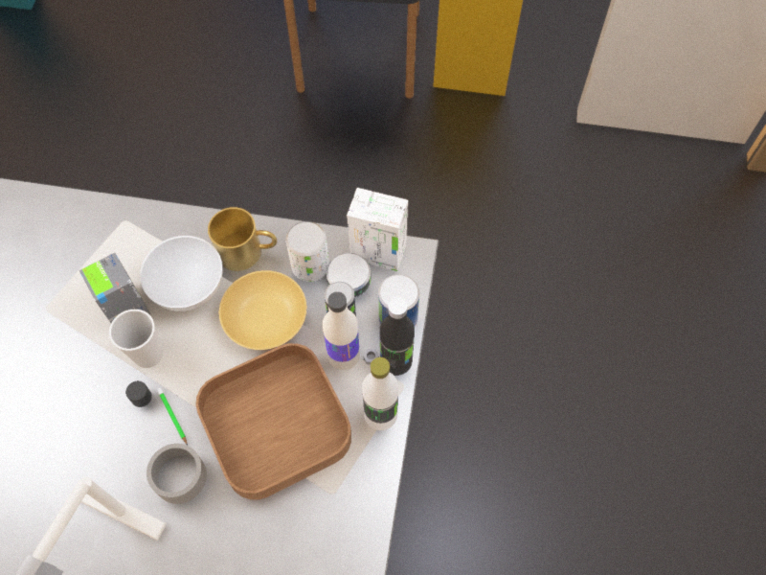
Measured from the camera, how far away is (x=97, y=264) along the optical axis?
4.896ft

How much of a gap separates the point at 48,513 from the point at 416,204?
1592 millimetres

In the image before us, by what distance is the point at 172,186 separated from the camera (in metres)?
2.75

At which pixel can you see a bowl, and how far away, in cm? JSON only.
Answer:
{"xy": [181, 273], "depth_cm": 162.9}

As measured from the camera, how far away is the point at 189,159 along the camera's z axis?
279.5 centimetres

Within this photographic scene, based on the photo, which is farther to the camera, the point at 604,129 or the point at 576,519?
the point at 604,129

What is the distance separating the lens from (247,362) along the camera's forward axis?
1.50m

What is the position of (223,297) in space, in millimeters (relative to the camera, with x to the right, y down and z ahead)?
(-298, 19, 1569)

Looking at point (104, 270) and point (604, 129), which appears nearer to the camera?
point (104, 270)

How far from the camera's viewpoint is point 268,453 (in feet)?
4.81

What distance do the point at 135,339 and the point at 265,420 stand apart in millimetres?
287

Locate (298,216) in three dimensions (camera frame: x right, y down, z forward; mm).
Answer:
(-272, -229, 2693)

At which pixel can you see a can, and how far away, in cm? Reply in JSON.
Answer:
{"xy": [307, 251], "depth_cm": 153.0}

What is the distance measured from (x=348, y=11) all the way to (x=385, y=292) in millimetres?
1907

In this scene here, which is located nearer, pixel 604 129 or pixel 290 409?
pixel 290 409

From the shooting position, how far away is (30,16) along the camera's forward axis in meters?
3.09

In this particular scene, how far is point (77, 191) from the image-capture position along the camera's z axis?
172.4 centimetres

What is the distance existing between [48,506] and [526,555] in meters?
1.27

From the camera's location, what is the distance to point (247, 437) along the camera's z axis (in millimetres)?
1480
